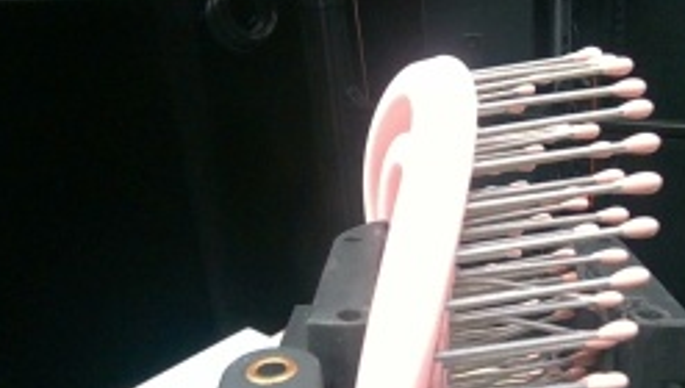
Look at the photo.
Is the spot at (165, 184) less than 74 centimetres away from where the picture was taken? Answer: No
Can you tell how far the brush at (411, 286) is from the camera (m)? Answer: 0.070 metres
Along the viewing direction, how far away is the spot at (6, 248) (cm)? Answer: 112.8 centimetres
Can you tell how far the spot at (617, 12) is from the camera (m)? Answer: 1.616 metres
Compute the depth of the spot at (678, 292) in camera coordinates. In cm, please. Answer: 151.4 centimetres
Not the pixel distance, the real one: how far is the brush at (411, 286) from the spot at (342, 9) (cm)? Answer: 136.5 centimetres
